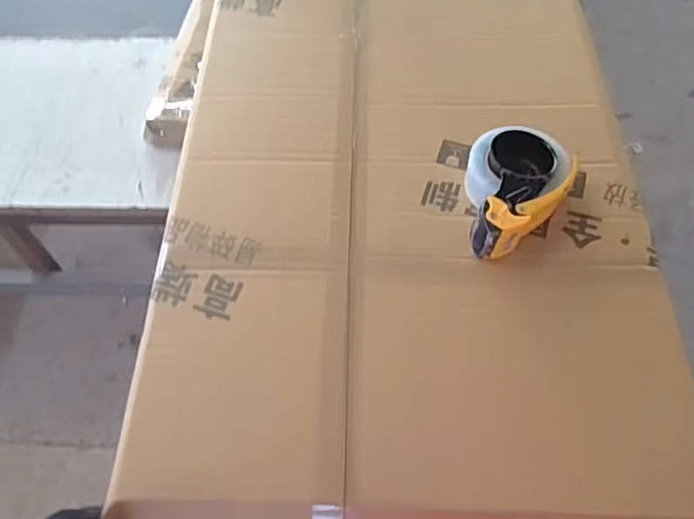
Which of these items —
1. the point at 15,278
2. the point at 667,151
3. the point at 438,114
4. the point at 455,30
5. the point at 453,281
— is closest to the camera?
the point at 453,281

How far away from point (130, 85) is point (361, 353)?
69.0cm

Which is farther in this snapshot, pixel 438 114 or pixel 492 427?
pixel 438 114

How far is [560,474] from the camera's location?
0.60 m

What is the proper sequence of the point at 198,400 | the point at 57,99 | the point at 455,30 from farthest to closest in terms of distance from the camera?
the point at 57,99 → the point at 455,30 → the point at 198,400

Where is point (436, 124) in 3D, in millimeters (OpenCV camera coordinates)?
(119, -180, 787)

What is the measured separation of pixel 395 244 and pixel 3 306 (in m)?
1.33

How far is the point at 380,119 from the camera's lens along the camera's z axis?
0.80 metres

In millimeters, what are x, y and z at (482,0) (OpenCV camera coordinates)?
(214, -410, 932)

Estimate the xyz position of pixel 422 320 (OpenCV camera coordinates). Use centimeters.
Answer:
(8.4, 6.9, 65.9)

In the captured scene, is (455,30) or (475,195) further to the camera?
(455,30)

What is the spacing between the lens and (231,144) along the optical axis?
776 mm

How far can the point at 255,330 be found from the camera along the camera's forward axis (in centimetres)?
63.7

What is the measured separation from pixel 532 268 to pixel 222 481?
41.1 centimetres

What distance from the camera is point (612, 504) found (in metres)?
0.58

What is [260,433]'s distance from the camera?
24.08 inches

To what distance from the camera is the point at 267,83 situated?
0.84 meters

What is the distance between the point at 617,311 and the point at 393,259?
0.25 m

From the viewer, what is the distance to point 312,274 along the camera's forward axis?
0.67m

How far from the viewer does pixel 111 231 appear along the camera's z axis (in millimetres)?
1631

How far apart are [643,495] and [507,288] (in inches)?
9.68

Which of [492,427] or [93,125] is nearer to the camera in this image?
[492,427]

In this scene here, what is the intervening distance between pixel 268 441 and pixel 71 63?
2.652 ft
